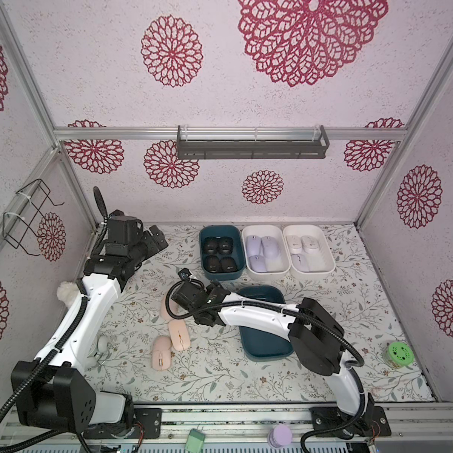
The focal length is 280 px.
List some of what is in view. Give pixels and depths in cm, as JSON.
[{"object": "large purple mouse bottom", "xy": [271, 245], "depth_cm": 112.1}, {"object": "black mouse", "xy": [208, 244], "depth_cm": 113.0}, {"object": "purple round cap", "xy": [279, 436], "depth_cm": 65.8}, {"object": "green connector block", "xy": [196, 438], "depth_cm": 71.1}, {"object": "green round toy", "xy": [399, 354], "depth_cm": 83.0}]
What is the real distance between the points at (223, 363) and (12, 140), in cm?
88.0
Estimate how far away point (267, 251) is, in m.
1.126
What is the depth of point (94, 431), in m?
0.743
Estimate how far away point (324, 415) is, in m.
0.741
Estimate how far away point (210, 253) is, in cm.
112.7
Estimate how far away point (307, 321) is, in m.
0.572
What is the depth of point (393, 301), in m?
1.043
